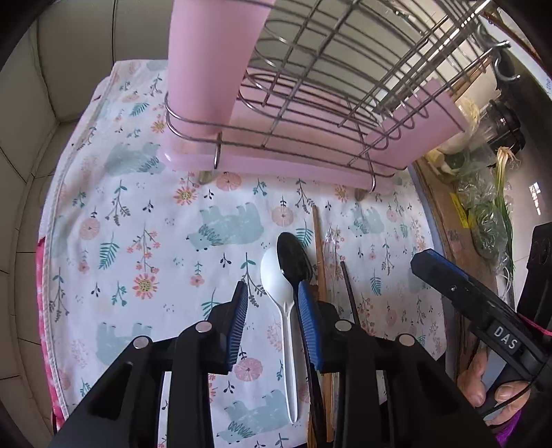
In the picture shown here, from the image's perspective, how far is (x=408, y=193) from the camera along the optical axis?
296mm

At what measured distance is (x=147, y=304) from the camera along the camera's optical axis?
13.7cm

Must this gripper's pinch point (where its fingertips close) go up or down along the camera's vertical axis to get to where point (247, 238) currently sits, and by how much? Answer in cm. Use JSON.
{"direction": "up", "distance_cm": 3.1}

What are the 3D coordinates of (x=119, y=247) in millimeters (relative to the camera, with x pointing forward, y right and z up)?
(139, -125, -11)

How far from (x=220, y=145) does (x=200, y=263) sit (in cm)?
9.8

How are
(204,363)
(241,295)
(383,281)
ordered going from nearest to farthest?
(204,363) → (241,295) → (383,281)

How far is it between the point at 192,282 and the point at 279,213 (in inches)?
3.95

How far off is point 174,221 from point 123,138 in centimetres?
11.4

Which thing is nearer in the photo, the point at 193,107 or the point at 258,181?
the point at 193,107

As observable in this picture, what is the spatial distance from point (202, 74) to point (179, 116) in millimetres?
43

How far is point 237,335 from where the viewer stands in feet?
0.283

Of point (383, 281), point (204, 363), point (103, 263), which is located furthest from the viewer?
point (383, 281)

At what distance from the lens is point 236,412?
0.404ft

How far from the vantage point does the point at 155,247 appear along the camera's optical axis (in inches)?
5.98

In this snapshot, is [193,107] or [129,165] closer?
[193,107]

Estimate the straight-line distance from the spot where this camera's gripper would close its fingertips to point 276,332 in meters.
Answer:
0.059

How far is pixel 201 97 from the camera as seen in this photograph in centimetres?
11.5

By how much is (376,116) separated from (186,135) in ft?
1.167

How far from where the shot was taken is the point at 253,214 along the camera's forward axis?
0.191m

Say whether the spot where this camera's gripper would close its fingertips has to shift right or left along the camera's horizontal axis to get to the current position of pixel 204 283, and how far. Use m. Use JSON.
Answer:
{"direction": "left", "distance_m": 0.055}

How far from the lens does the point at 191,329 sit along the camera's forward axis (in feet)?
0.249

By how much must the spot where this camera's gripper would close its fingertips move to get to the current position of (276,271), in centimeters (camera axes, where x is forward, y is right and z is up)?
(4.3, 0.3, 0.4)

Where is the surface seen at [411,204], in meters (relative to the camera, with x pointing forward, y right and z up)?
(0.292, 0.225, 0.049)

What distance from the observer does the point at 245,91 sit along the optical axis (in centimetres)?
19.0

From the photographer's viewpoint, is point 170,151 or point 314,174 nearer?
point 170,151

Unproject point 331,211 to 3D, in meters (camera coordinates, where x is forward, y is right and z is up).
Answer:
(0.227, 0.062, 0.024)

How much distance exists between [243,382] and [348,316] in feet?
0.389
